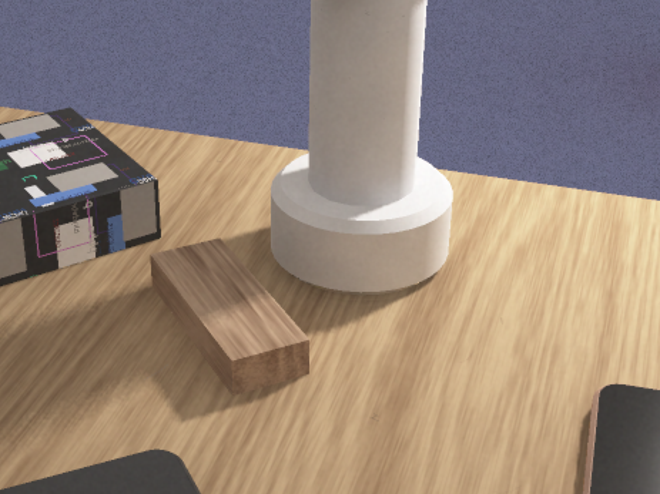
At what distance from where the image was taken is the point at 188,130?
2834 millimetres

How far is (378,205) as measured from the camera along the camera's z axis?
0.507m

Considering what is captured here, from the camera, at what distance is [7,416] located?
0.440 meters

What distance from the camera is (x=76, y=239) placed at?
20.62 inches

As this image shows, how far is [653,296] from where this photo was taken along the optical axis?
20.39 inches

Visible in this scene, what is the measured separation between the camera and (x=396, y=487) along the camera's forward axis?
413 millimetres

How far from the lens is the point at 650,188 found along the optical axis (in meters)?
2.633

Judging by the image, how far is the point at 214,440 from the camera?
43.1cm
